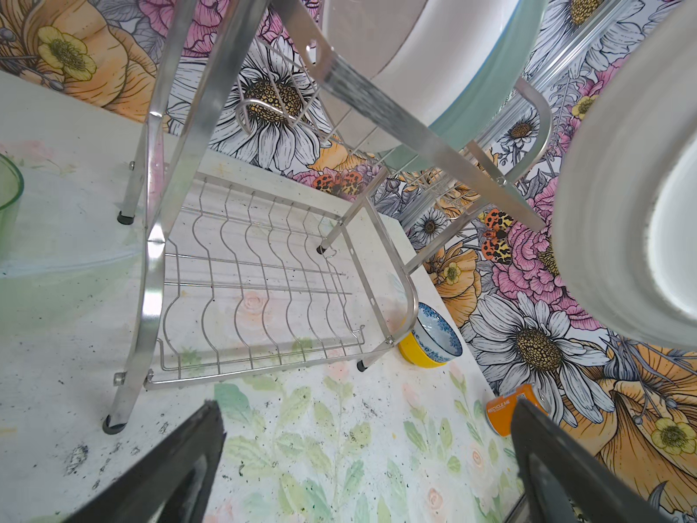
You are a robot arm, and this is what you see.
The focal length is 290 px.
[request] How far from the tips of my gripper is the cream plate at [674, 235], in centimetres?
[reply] 16.5
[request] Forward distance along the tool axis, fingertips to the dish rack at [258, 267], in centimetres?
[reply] 34.7
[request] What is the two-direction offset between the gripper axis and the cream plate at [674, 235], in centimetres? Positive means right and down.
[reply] [14.8, -3.1]
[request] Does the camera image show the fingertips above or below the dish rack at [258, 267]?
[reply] Below
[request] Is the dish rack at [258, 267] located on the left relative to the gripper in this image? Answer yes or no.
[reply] Yes
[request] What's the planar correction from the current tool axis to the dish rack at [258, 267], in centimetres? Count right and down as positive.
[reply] [-16.9, 14.2]
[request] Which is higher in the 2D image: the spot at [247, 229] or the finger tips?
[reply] The spot at [247, 229]
